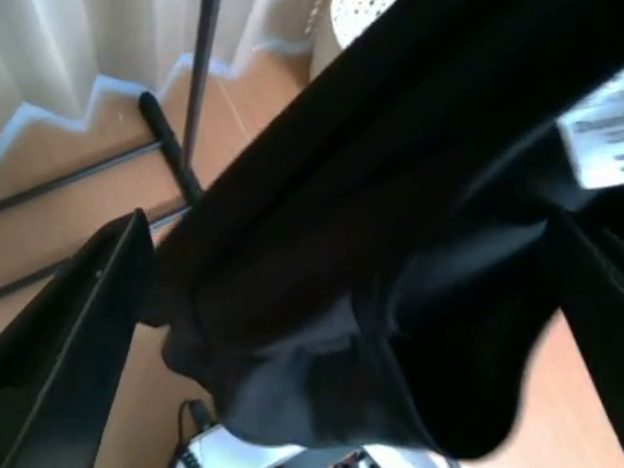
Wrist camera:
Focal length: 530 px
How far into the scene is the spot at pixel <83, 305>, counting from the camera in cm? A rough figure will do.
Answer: roughly 11 cm
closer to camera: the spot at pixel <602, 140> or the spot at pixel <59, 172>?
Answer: the spot at pixel <602, 140>
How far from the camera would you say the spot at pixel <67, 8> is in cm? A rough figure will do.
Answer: roughly 85 cm
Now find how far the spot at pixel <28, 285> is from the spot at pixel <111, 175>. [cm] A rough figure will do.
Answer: roughly 28 cm
